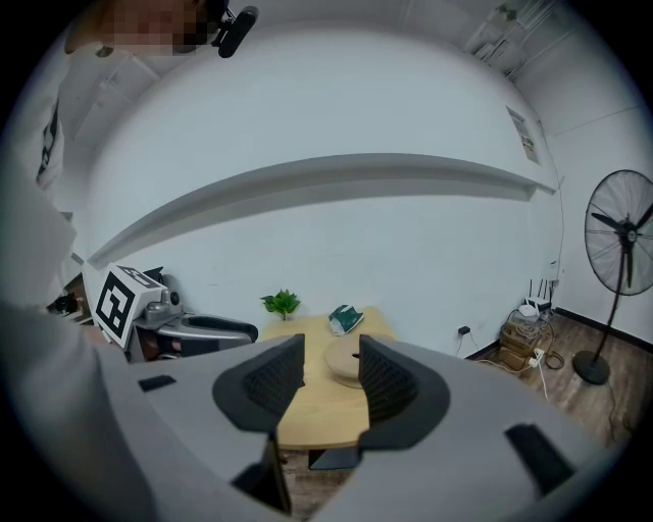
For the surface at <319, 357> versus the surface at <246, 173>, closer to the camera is the surface at <319, 357>.
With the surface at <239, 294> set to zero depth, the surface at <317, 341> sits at -0.213 m.
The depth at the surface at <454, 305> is 0.833 m.
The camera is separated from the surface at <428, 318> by 0.840 m.
